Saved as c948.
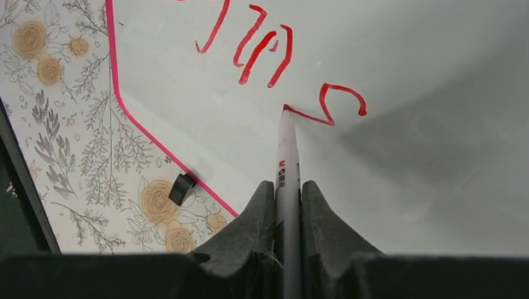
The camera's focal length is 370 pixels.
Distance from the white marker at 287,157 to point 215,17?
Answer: 3.4in
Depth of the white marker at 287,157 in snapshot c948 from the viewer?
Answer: 6.0in
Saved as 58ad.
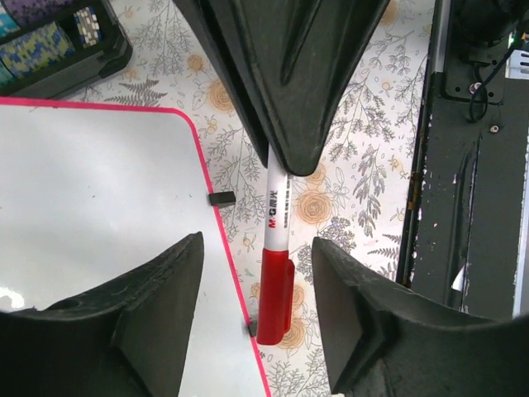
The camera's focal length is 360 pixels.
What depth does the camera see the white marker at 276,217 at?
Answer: 5.5in
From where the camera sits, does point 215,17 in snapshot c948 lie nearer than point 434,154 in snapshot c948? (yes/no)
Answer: no
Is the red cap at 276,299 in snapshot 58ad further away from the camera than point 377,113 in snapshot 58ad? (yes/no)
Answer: no
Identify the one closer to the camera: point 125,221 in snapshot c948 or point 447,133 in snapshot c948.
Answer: point 447,133 in snapshot c948
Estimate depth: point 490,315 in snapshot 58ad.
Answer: 16.0in
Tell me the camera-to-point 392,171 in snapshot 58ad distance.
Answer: 16.8in
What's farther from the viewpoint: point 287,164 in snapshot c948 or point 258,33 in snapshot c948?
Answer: point 258,33 in snapshot c948
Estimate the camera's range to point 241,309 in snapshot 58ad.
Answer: 15.3in
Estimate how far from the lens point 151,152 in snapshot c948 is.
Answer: 13.8in
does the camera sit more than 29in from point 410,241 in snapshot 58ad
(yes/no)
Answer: no
